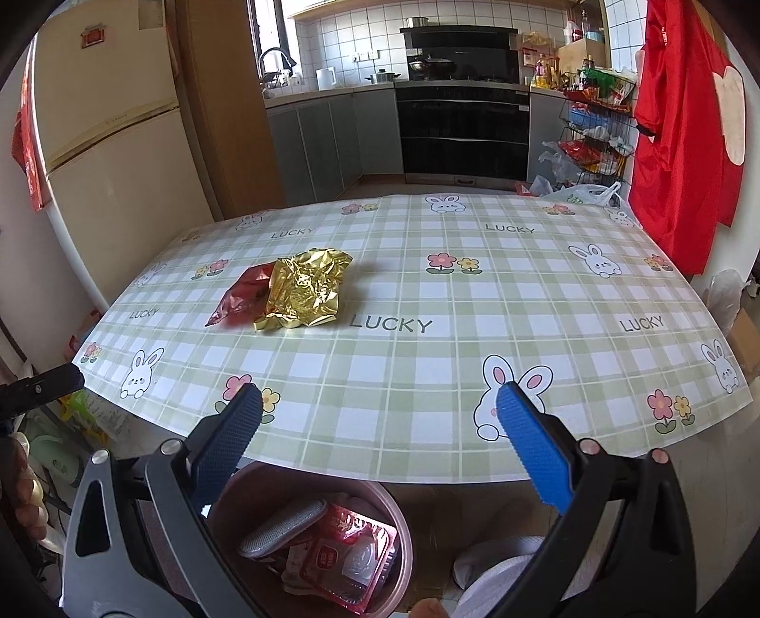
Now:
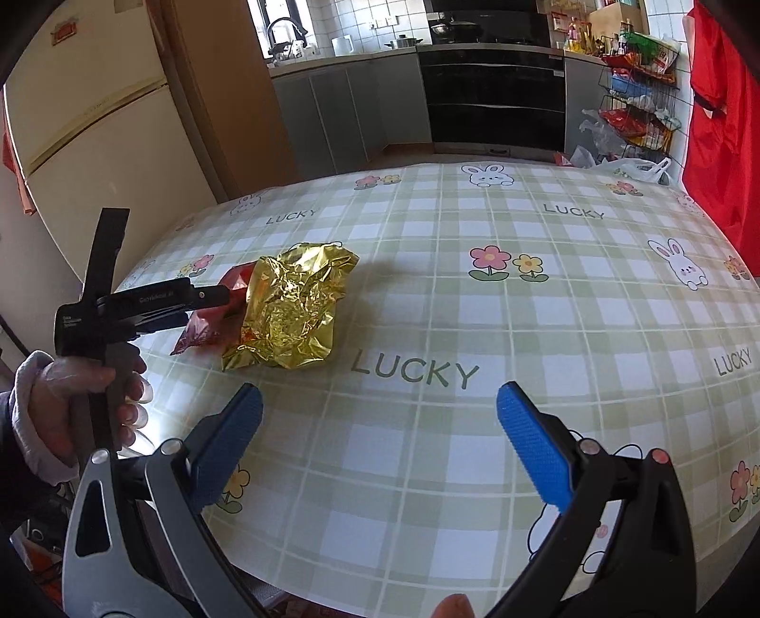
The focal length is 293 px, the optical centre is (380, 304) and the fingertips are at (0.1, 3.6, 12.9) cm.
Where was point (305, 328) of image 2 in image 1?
[317, 301]
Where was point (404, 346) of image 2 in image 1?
[383, 311]
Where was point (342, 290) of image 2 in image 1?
[341, 279]
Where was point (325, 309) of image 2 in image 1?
[331, 289]
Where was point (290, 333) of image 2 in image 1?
[307, 304]
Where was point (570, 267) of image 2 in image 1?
[499, 265]
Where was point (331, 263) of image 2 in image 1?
[333, 261]
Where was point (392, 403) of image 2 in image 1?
[378, 342]
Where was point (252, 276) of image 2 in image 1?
[273, 271]
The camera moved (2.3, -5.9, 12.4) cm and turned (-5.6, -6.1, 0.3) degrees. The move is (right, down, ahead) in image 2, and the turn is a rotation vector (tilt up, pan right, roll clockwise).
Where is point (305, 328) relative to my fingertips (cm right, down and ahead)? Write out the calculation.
Same point in image 1: (317, 301)
Lens distortion: small
Without the rotation = (317, 301) rotated by (5.6, 6.1, -0.3) degrees = (349, 273)
Shift in y = 273 - 328 = -55 px
Pixels from centre = 273 - 304 = -31 px
Depth = (focal length × move down - pixels from centre × move ahead) / shift = (293 × (-5.9) - (-31) × 12.4) / (-55) = (-1728.7 - (-384.4)) / (-55) = -1344.3 / (-55) = 24.4 cm
Right of the camera ≈ -6.5 cm
Down from the camera ≈ 2.0 cm
Offset = (right, down, depth) - fingertips = (-6.5, 2.0, 24.4) - (0.1, 3.6, 12.9) = (-6.6, -1.6, 11.5) cm
Is that point where the fingertips would close? no
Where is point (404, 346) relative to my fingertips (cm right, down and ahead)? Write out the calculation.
Same point in image 1: (383, 311)
Lens distortion: small
Without the rotation = (383, 311) rotated by (5.6, 6.1, -0.3) degrees = (414, 282)
Shift in y = 282 - 346 = -64 px
Pixels from centre = 282 - 304 = -22 px
Depth = (focal length × move down - pixels from centre × move ahead) / shift = (293 × (-5.9) - (-22) × 12.4) / (-64) = (-1728.7 - (-272.8)) / (-64) = -1455.9 / (-64) = 22.7 cm
Right of the camera = (x - centre x) × depth / focal length = (404 - 380) × 22.7 / 293 = 1.9 cm
Down from the camera = (y - centre y) × depth / focal length = (346 - 304) × 22.7 / 293 = 3.3 cm
Offset = (right, down, depth) - fingertips = (1.9, 3.3, 22.7) - (0.1, 3.6, 12.9) = (1.8, -0.3, 9.8) cm
Is that point where the fingertips would close? no
